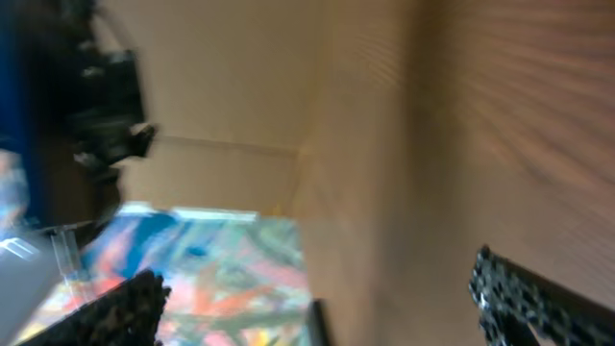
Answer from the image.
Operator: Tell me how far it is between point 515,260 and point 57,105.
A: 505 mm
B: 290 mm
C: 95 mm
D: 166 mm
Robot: B
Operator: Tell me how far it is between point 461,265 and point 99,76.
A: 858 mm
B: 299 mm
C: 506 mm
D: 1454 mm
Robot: B
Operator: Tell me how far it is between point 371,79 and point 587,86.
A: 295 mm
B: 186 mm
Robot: A
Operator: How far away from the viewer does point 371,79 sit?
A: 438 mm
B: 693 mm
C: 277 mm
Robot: A
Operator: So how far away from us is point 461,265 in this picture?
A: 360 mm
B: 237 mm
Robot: B
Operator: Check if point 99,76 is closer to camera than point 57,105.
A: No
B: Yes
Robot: A
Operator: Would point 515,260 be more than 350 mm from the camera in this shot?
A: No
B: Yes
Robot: A
